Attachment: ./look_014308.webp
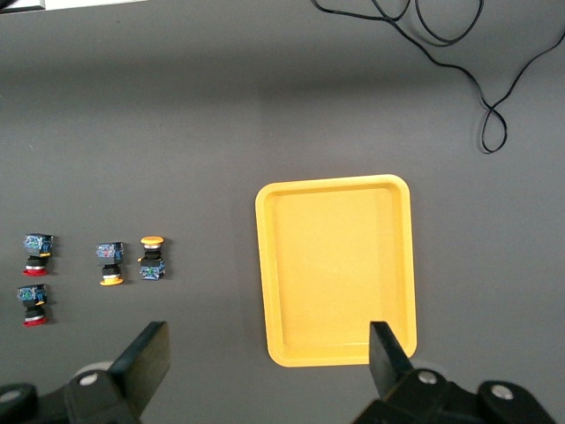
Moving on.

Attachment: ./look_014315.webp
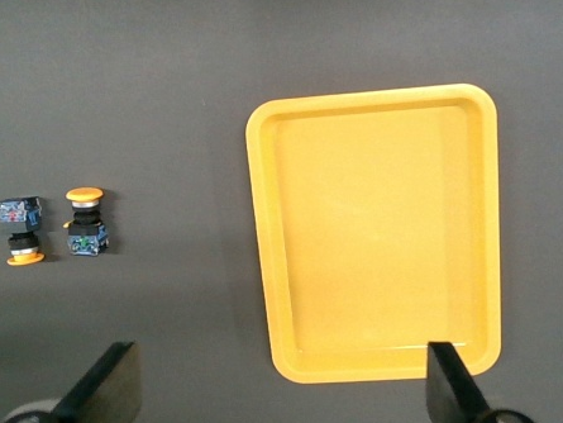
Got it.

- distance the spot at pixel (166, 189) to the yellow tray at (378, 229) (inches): 10.0
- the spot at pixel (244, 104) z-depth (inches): 21.7
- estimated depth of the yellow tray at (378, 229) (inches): 22.2
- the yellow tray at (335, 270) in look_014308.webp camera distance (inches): 24.6
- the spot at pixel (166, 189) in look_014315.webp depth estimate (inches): 23.2
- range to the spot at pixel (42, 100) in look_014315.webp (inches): 22.9
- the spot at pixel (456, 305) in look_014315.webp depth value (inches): 22.6
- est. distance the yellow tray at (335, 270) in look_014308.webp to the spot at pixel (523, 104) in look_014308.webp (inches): 16.9
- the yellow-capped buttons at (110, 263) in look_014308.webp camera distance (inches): 25.2
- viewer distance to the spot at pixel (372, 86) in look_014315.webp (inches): 20.8
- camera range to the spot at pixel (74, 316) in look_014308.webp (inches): 26.8
